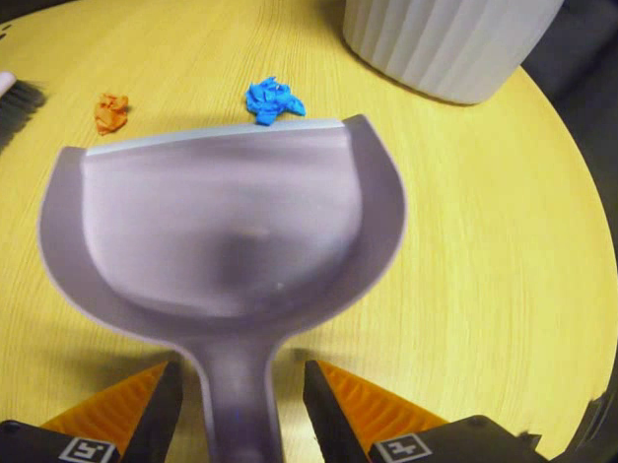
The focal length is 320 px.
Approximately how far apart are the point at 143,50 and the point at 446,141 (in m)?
0.318

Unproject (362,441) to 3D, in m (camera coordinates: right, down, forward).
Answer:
(0.022, 0.076, 0.080)

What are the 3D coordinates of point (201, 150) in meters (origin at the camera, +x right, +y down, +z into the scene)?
(-0.069, -0.061, 0.192)

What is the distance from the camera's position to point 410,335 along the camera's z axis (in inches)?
7.06

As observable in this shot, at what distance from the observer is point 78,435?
59mm

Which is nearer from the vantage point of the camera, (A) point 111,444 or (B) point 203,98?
(A) point 111,444

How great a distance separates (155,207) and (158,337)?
95 mm

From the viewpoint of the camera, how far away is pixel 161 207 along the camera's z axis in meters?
0.178

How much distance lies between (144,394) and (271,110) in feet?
0.715

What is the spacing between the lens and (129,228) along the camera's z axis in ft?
0.555

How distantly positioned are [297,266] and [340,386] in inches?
3.23

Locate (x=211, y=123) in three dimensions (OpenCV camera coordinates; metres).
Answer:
(-0.070, -0.093, 0.216)

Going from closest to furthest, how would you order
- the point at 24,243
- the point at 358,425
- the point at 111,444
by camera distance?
the point at 111,444, the point at 358,425, the point at 24,243

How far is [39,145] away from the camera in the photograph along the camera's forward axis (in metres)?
0.182

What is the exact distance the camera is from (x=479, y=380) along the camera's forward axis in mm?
174

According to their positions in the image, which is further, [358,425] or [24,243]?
[24,243]

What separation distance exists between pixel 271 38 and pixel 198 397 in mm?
369

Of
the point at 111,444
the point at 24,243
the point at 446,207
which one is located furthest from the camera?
the point at 446,207

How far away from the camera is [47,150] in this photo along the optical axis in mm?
182

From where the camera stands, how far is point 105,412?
79 mm

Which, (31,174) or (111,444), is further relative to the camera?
(31,174)

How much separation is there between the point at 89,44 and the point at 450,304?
473 mm

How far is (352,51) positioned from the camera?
0.960 ft
